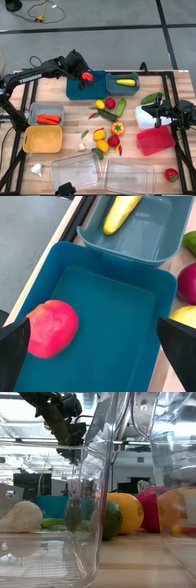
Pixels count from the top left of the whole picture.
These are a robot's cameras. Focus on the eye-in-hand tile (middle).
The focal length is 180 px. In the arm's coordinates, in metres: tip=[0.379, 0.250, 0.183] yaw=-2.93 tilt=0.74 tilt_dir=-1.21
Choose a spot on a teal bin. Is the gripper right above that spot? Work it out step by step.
Teal bin: at (131, 312)
Spot straight below the gripper: (101, 350)
Offset right in the picture ≈ 0.051 m
Offset up in the picture ≈ 0.059 m
Picture right, in the arm's axes = (cos(yaw), sin(yaw)) = (cos(-2.93), sin(-2.93)) = (-0.978, -0.210)
Picture up, in the arm's axes = (-sin(yaw), cos(yaw)) = (0.210, -0.978)
Move = offset right × picture right + offset up × picture up = 0.051 × (-0.978, -0.210) + 0.059 × (0.210, -0.978) = (-0.037, -0.068) m
Target = tip + move = (0.379, 0.250) + (-0.037, -0.068) = (0.342, 0.182) m
Distance to move = √((-0.037)² + (-0.068)²) = 0.077 m
Lined up (within 0.02 m)? 0.077 ≥ 0.02, so no
